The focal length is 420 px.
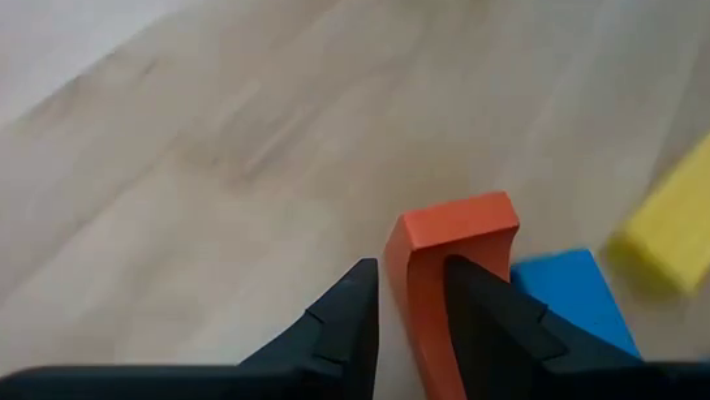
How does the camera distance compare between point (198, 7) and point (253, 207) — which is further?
point (198, 7)

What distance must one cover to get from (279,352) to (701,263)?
11.9cm

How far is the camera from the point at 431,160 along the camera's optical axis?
137 mm

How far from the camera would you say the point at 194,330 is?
10.9 centimetres

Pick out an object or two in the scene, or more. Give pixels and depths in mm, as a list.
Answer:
- blue bar [577,305]: 105 mm
- red arch block [448,248]: 99 mm

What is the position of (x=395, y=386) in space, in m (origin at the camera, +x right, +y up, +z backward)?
(0.010, -0.047, -0.106)

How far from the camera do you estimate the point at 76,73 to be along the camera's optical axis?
0.464ft

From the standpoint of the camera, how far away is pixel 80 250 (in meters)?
0.12

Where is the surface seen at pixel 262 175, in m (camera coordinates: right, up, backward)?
(-0.028, 0.007, -0.130)

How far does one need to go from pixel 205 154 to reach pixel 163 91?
0.03m

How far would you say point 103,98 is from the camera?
13.8cm

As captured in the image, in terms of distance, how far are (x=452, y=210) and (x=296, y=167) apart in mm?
54

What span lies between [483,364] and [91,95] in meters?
0.14

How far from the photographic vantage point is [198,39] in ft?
0.50

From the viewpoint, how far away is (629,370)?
0.131ft

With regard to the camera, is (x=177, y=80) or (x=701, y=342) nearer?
(x=701, y=342)

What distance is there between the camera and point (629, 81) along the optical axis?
0.16 metres

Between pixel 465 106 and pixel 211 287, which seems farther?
pixel 465 106
